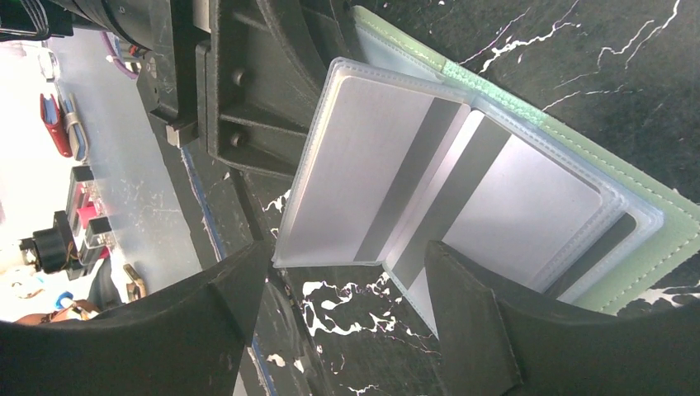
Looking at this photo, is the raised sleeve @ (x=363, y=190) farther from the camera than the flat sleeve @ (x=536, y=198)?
Yes
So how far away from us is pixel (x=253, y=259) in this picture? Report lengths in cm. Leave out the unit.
11
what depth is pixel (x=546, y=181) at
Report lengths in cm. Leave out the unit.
11
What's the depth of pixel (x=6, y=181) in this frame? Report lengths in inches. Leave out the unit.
63
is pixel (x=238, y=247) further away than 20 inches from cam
No
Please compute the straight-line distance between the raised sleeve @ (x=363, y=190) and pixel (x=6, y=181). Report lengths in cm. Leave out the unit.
215
